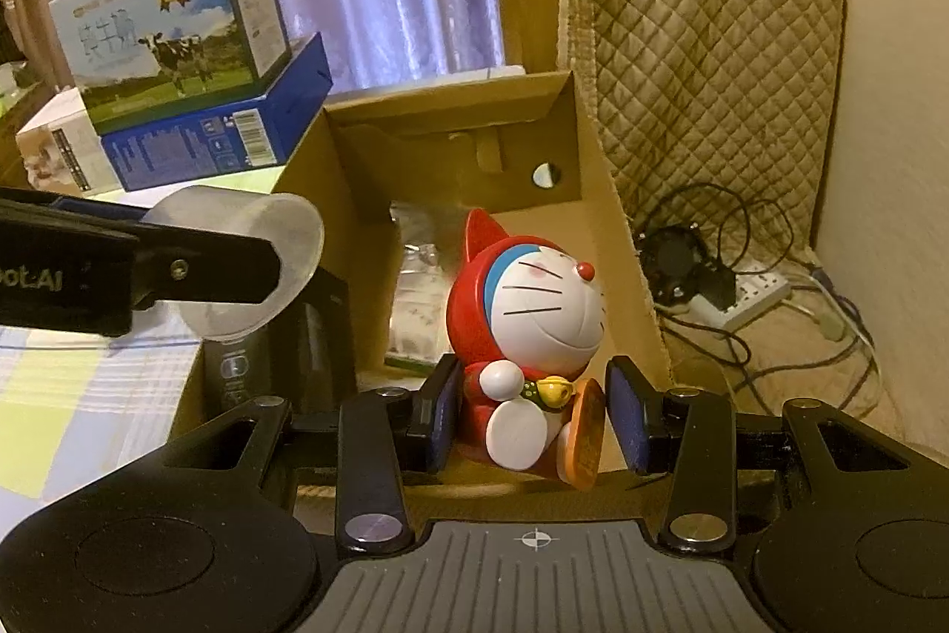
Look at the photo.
Edge to edge, the toy at [526, 309] spans 0.035 meters.
For the barcode at [250, 128] versus the brown cardboard box at [468, 145], the deeper object is the barcode.
